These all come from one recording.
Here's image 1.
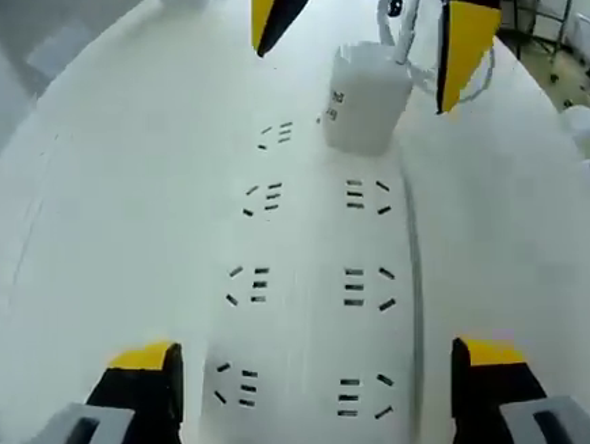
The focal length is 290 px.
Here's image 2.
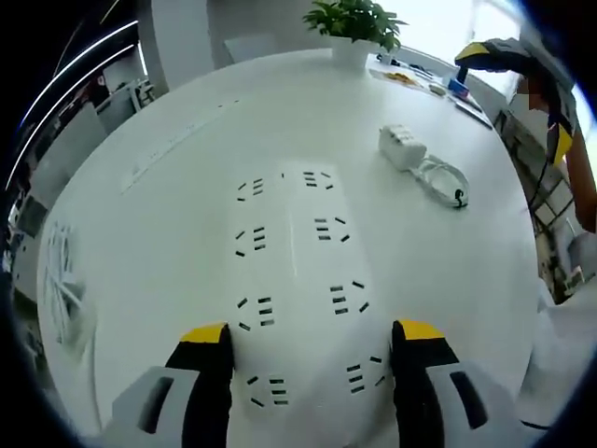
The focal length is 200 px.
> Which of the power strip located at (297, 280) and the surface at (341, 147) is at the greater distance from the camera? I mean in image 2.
the surface at (341, 147)
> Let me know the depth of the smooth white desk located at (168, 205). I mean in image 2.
roughly 0.173 meters
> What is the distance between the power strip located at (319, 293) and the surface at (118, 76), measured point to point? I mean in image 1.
roughly 0.480 meters
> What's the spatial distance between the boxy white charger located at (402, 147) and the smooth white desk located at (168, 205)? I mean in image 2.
roughly 0.256 meters
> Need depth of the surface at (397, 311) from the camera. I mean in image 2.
roughly 0.123 meters
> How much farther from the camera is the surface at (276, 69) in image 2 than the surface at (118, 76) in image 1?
0.103 meters
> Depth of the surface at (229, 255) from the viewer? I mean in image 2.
roughly 0.121 meters
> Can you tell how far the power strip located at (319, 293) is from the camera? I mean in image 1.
roughly 0.120 meters
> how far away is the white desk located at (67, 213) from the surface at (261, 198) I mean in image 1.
roughly 0.226 meters
